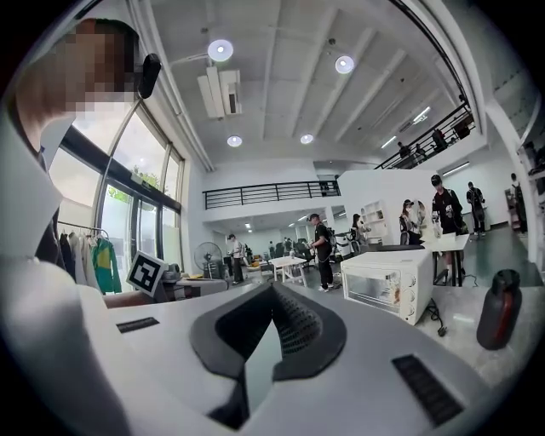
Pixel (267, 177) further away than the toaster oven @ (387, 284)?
Yes.
